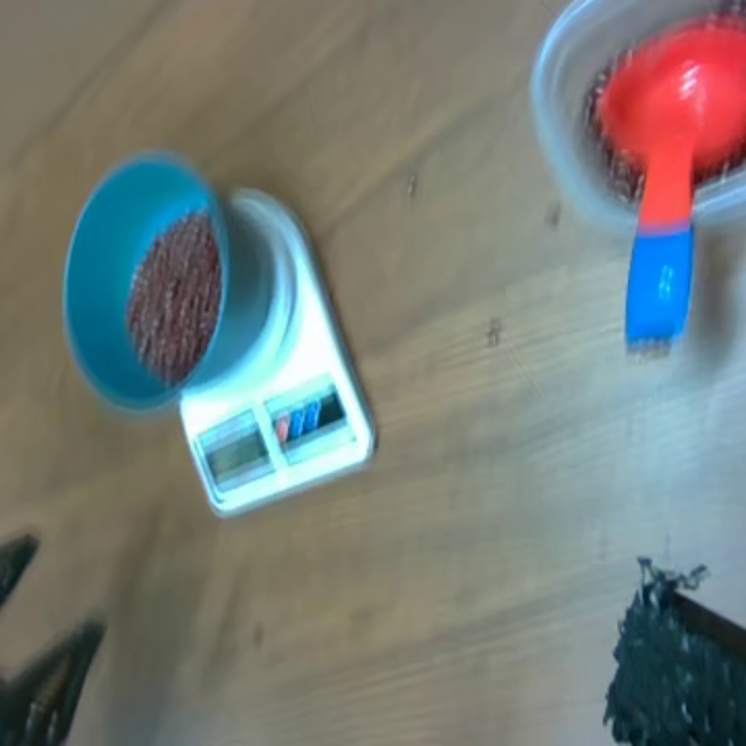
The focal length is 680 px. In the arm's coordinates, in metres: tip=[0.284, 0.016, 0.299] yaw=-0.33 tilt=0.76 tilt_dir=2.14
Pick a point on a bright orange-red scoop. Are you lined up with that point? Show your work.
Bright orange-red scoop: at (682, 102)
Going straight down, the gripper lands at: (667, 446)
Error right in the picture ~ 0.015 m
Error up in the picture ~ 0.156 m
Picture right, in the arm's axes = (cos(yaw), sin(yaw)) = (cos(-0.33), sin(-0.33)) = (0.946, -0.324)
Picture up, in the arm's axes = (-sin(yaw), cos(yaw)) = (0.324, 0.946)
Move = error right * picture right + error up * picture up = 0.015 * (0.946, -0.324) + 0.156 * (0.324, 0.946) = (0.065, 0.143) m
Goal = tip + move = (0.284, 0.016) + (0.065, 0.143) = (0.349, 0.159) m
Length of the move = sqrt(0.065**2 + 0.143**2) = 0.157 m
Lined up (within 0.02 m)? 0.157 >= 0.02, so no
